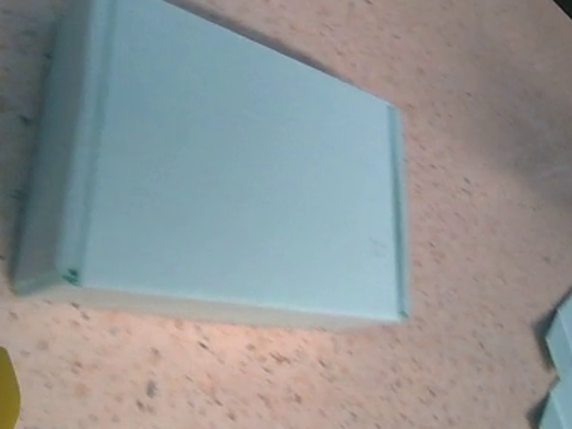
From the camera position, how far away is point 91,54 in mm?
179

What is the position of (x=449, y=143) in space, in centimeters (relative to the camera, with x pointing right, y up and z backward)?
(10.8, 4.7, -38.4)

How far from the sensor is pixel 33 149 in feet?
0.67

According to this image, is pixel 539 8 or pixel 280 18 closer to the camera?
pixel 280 18

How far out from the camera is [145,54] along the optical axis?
192mm

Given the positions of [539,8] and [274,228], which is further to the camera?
[539,8]

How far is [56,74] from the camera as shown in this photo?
203mm

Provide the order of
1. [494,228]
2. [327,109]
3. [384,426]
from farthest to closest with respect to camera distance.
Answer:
[494,228] > [384,426] > [327,109]

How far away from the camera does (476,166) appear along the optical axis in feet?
1.32

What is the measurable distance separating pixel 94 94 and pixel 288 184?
80mm

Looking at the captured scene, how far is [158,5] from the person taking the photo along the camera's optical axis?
0.651 feet

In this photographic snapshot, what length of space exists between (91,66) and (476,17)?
360mm

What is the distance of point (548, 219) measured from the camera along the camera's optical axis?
459mm

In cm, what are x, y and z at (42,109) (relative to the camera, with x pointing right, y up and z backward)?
(-8.7, 3.8, -20.9)

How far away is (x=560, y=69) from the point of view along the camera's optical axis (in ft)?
1.78

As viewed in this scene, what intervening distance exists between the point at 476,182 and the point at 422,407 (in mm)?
159

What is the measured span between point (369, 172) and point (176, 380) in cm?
11.6

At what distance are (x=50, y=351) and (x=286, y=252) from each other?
86 mm

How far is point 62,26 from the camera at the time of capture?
0.21m

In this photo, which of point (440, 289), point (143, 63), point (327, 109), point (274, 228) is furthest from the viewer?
point (440, 289)

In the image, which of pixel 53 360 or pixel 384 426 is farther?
pixel 384 426

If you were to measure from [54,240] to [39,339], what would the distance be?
4.6 centimetres

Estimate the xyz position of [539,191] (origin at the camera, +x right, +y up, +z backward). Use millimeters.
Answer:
(201, 18, -460)
